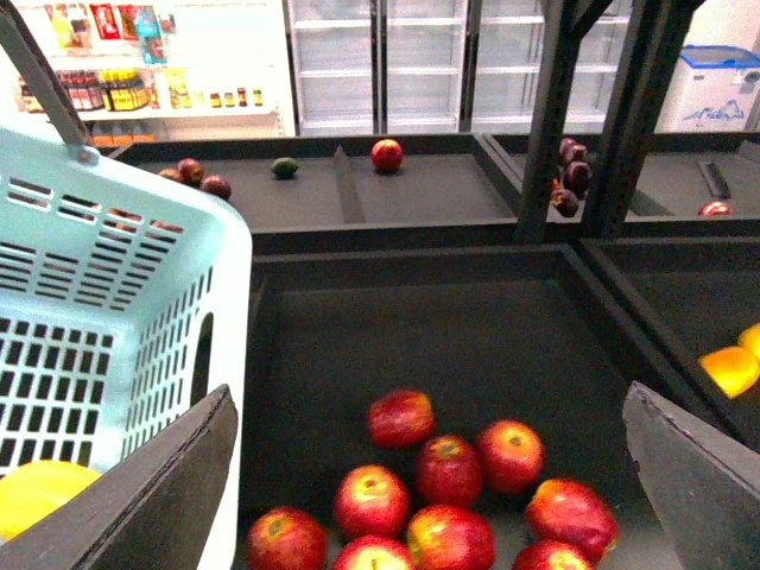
Q: Please estimate how far the basket at pixel (120, 297) lies ahead of the gripper tips along its pointing axis. (Unit: millimetres) Tell me briefly.
A: The approach depth from the fingertips to the basket at pixel (120, 297) is about 292 millimetres.
Q: What is the lateral distance, with direction, from the gripper tips to the basket at pixel (120, 297), in millimetres? Tell me briefly.
A: Measured left/right from the fingertips, the basket at pixel (120, 297) sits 247 millimetres left.
